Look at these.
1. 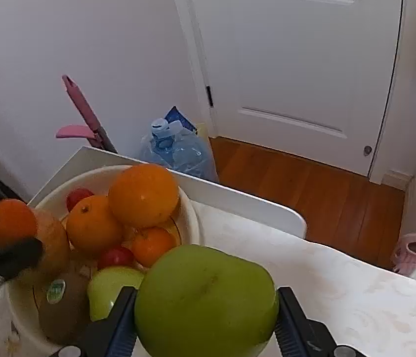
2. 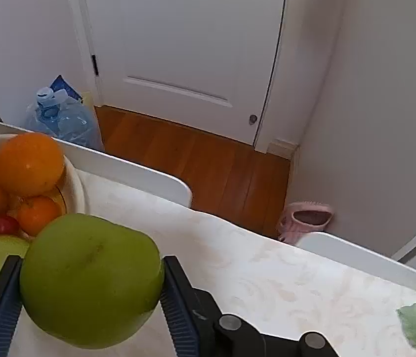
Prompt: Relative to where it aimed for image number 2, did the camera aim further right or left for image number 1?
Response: Left

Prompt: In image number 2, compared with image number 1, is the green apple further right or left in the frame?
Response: Left

